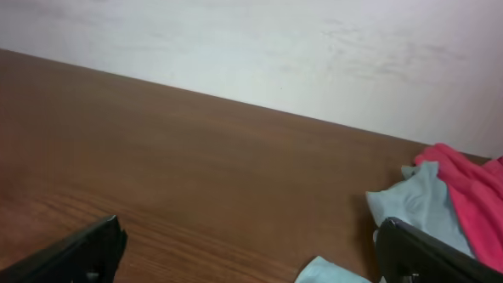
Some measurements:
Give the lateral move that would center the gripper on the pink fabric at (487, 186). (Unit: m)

0.332 m right

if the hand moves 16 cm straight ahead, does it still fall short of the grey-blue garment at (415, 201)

Yes

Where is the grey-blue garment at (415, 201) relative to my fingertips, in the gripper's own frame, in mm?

214 mm right, 162 mm down, 214 mm forward

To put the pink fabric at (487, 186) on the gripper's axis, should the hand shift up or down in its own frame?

Down

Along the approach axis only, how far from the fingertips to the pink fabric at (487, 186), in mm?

About 247 mm

